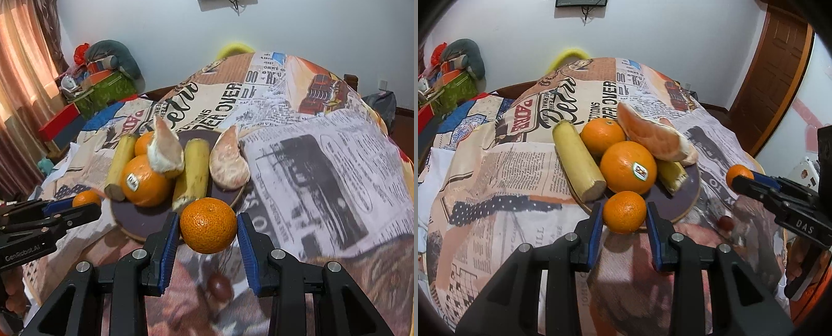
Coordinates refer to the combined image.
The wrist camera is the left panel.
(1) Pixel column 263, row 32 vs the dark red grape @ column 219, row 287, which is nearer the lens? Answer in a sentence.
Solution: Of pixel column 263, row 32 and the dark red grape @ column 219, row 287, the shallower in depth is the dark red grape @ column 219, row 287.
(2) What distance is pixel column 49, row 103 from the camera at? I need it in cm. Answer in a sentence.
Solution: Pixel column 49, row 103 sits 122.0 centimetres from the camera.
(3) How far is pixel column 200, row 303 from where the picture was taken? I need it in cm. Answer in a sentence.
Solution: From the lens, pixel column 200, row 303 is about 13.5 centimetres away.
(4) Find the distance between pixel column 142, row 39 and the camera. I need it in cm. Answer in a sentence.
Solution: Pixel column 142, row 39 is at a depth of 130.0 centimetres.
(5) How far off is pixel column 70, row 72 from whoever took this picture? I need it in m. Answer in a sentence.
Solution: Seen from the camera, pixel column 70, row 72 lies at a depth of 1.382 metres.
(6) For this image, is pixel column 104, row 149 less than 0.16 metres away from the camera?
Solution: no
